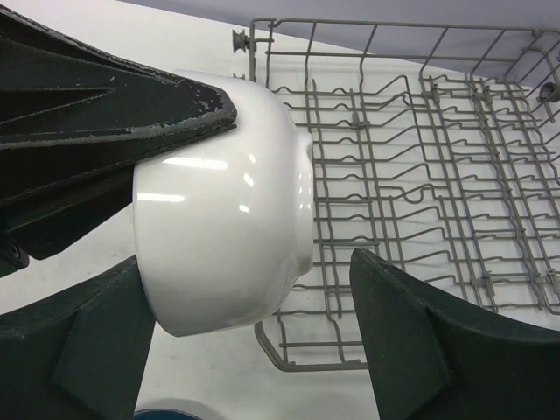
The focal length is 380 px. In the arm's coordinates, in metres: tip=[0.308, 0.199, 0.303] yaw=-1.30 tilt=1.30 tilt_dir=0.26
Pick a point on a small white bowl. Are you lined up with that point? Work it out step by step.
Small white bowl: pixel (223, 192)
Where the gripper would land, going straight down: (255, 255)
Gap right in the picture ≈ -0.012 m
Gap up in the picture ≈ 0.006 m
Picture right, in the arm's axes = (cos(yaw), sin(yaw)) = (cos(-1.30), sin(-1.30)) = (0.267, -0.964)
Picture up, in the arm's axes = (-sin(yaw), cos(yaw)) = (0.964, 0.267)
Move = gap right · picture right + gap up · picture up = -0.012 · (0.267, -0.964) + 0.006 · (0.964, 0.267) = (0.003, 0.013) m
New position = tip + move = (0.308, 0.199) + (0.003, 0.013) = (0.311, 0.212) m
Length of the move = √(0.003² + 0.013²) = 0.013 m
Lined up (within 0.02 m)? 0.013 < 0.02, so yes
